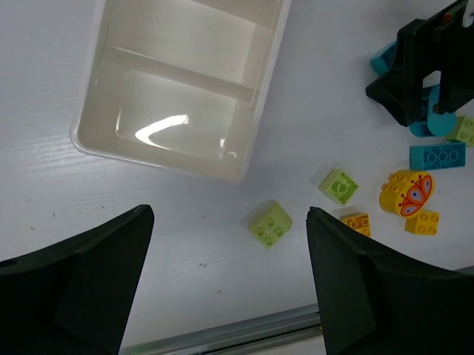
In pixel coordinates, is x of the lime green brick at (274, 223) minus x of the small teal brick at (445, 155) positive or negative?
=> negative
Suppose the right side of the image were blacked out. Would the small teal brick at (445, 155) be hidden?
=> yes
